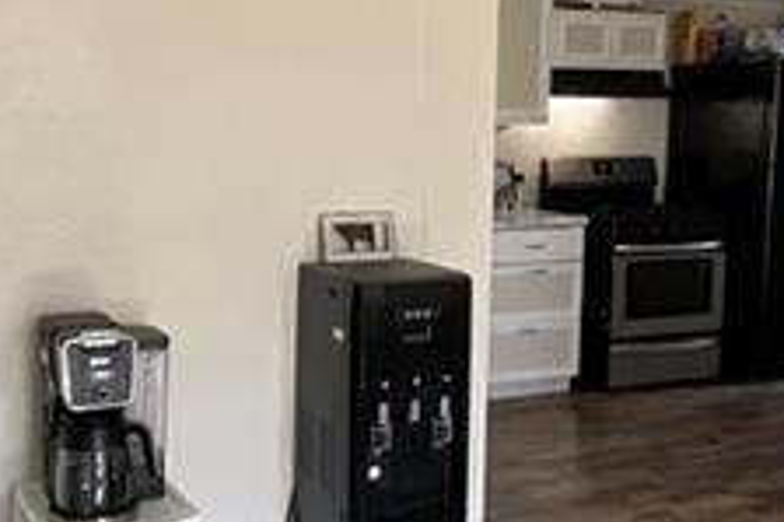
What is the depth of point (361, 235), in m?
2.684
